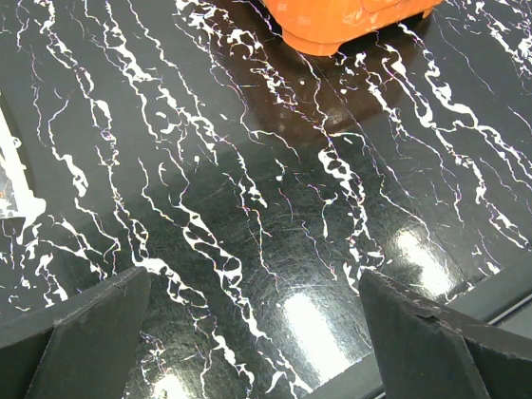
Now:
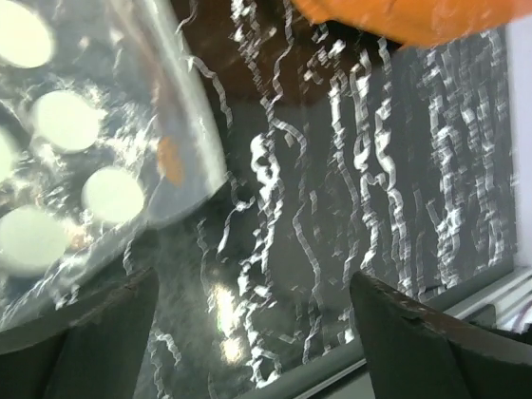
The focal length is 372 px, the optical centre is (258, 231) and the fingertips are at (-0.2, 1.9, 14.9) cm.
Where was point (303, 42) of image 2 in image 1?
[327, 71]
